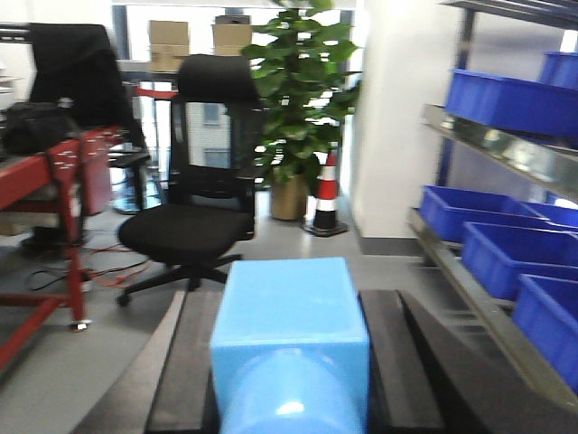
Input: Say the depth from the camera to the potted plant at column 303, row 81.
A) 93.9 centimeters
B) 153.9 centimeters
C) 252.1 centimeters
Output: C
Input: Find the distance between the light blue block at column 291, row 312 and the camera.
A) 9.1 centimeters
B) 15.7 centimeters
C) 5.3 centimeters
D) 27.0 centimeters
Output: A
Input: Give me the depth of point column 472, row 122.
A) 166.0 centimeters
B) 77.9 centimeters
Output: A
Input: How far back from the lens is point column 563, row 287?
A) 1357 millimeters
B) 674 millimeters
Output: A
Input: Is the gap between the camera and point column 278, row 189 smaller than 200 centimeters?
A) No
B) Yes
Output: A
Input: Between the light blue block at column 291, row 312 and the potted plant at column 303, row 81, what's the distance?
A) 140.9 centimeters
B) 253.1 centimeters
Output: B
